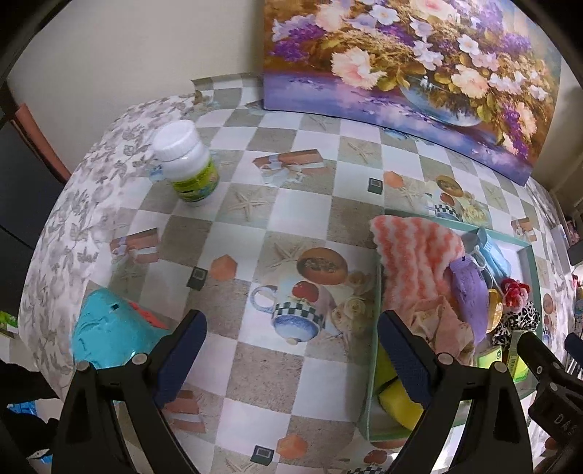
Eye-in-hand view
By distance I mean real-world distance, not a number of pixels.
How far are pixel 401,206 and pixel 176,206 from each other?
Around 0.29 meters
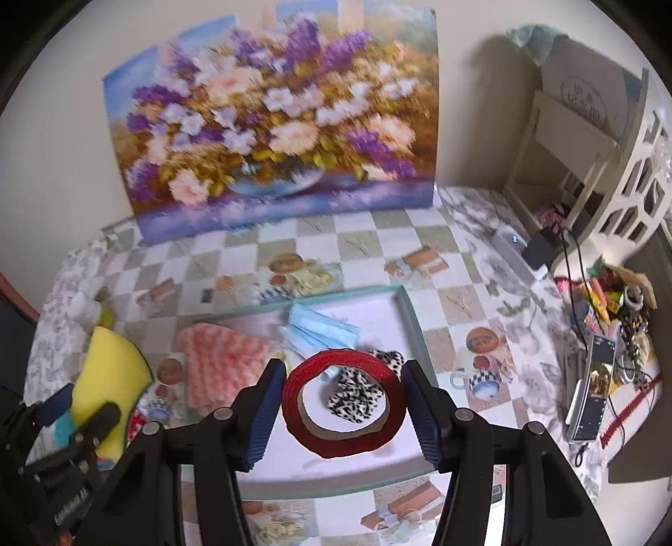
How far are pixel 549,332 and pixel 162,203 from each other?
Around 0.72 meters
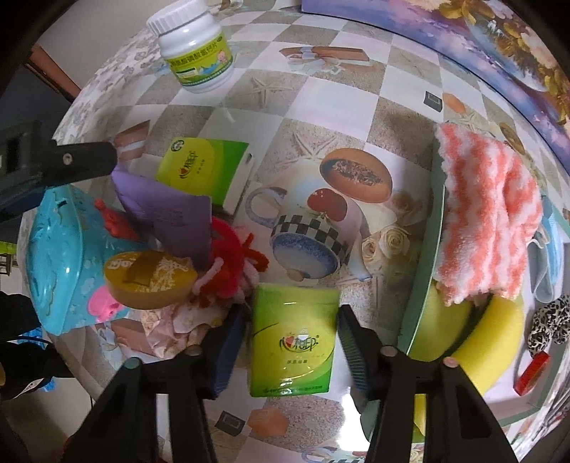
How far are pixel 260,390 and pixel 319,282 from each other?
Around 0.07 meters
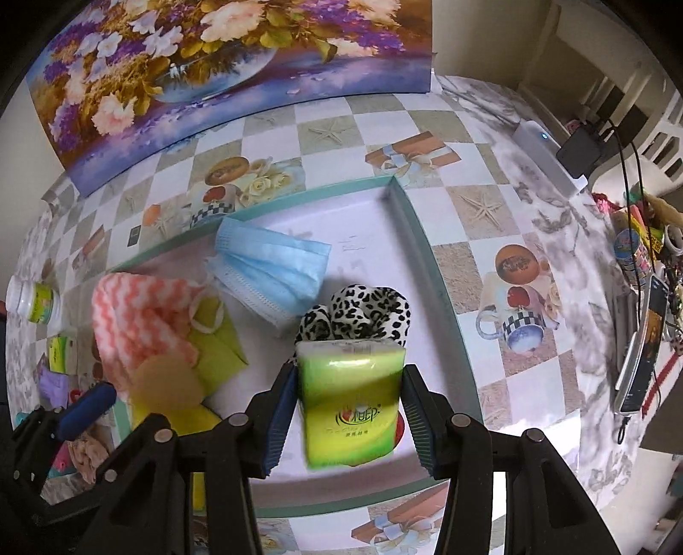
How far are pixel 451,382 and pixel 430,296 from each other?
Around 0.07 meters
